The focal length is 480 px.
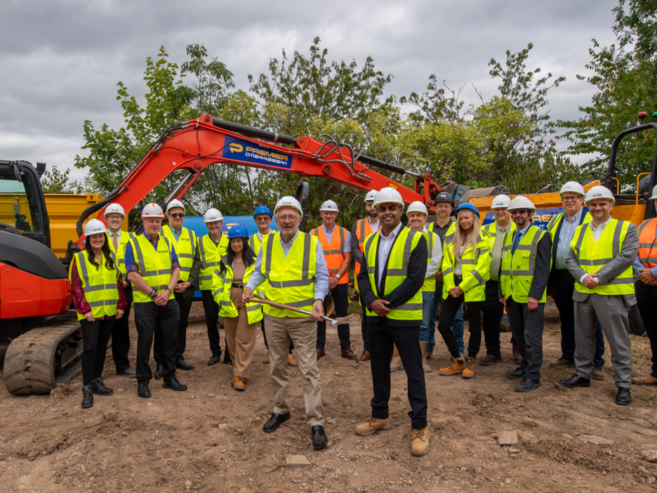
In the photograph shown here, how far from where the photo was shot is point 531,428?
4094mm

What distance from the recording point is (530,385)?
498 cm

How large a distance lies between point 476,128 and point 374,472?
51.9 ft

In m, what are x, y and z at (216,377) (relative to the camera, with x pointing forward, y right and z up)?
(5.46, -1.29, -1.50)

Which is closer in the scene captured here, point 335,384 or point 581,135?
point 335,384

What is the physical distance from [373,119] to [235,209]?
19.0ft

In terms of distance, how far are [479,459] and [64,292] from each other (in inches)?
180

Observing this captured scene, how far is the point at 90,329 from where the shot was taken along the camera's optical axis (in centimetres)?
451

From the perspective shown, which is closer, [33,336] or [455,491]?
[455,491]

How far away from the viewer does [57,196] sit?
8.63m

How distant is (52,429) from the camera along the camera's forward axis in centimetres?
400

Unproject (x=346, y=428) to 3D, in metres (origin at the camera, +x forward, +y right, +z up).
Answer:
(4.07, 0.14, -1.52)

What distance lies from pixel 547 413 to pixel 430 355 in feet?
6.36

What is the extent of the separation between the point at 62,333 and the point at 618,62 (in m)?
19.6

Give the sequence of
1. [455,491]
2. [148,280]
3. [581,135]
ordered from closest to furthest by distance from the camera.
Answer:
[455,491] < [148,280] < [581,135]

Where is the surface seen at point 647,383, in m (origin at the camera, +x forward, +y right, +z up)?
(5.12, 3.17, -1.37)

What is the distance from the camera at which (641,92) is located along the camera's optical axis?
47.8 feet

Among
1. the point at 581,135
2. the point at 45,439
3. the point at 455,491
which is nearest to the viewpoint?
the point at 455,491

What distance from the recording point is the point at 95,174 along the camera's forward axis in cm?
1136

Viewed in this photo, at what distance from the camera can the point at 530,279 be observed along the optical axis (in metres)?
5.08

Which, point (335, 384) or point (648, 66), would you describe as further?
point (648, 66)

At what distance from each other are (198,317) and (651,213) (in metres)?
7.41

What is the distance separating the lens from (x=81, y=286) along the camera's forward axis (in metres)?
4.47
